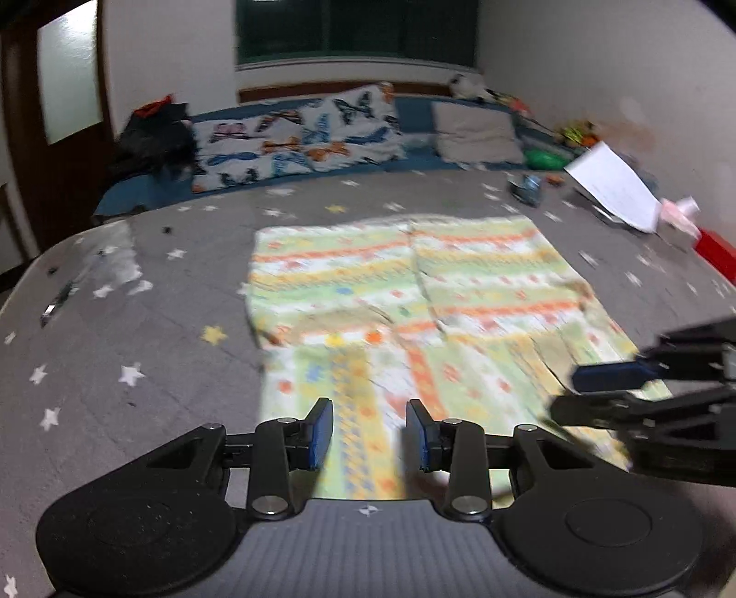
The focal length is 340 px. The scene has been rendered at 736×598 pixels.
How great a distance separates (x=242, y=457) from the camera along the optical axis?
8.7 centimetres

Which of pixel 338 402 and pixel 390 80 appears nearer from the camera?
pixel 338 402

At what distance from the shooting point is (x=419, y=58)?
7.413 ft

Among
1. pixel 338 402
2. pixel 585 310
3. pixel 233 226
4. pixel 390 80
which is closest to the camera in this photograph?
pixel 338 402

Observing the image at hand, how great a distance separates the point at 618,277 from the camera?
0.335m

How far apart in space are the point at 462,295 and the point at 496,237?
137mm

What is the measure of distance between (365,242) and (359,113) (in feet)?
5.474

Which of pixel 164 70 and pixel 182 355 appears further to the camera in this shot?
pixel 164 70

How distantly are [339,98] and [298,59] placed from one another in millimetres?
815

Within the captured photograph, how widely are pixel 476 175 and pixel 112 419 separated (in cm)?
64.6

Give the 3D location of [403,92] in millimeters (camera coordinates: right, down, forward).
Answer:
(227, -1594, 1970)

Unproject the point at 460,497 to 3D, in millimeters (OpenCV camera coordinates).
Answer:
(19, 36, 63)

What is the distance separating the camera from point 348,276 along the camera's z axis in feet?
1.029

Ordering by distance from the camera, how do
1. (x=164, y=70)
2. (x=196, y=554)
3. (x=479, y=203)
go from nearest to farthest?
(x=196, y=554)
(x=479, y=203)
(x=164, y=70)

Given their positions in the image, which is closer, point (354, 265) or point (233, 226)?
point (354, 265)

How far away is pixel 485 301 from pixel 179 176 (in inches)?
68.14

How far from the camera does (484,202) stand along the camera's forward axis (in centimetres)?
47.1

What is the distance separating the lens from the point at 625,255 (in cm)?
38.2

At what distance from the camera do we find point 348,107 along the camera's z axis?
5.288ft

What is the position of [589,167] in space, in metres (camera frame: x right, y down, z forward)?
(0.425, -0.303, 0.514)

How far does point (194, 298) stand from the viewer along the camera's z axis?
0.935 feet

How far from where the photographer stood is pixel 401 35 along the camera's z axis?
2084 mm

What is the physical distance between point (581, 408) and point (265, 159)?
1730mm
